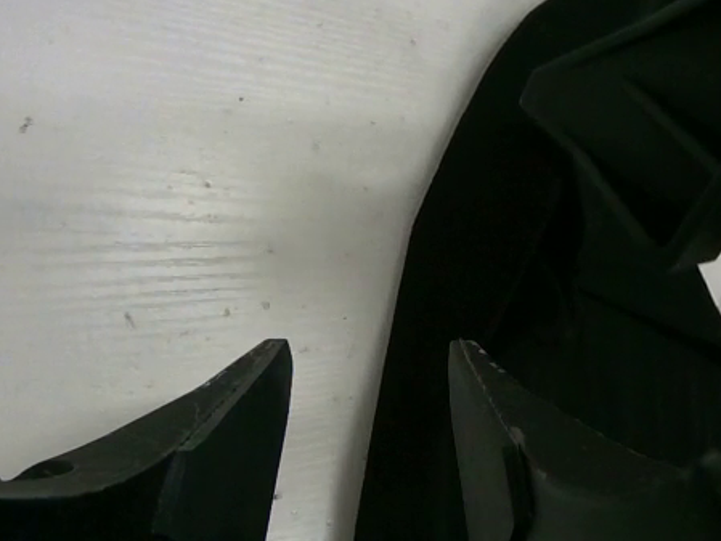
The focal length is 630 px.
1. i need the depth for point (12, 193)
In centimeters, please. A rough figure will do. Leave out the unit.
18
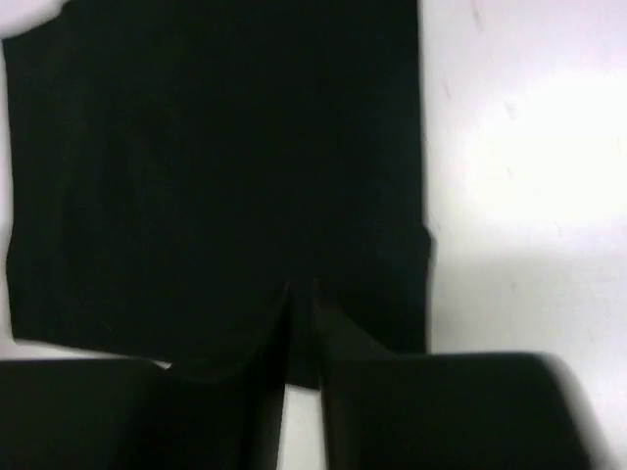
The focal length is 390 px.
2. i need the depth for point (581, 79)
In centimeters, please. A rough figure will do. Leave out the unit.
17
